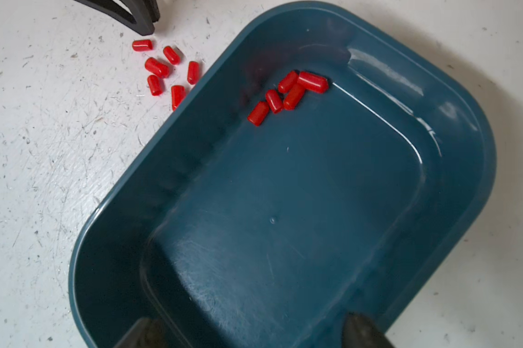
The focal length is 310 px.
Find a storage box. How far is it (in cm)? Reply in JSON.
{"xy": [466, 140], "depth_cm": 17.9}
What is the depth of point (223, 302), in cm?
23.3
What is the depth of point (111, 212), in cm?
21.6
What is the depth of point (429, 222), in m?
0.195
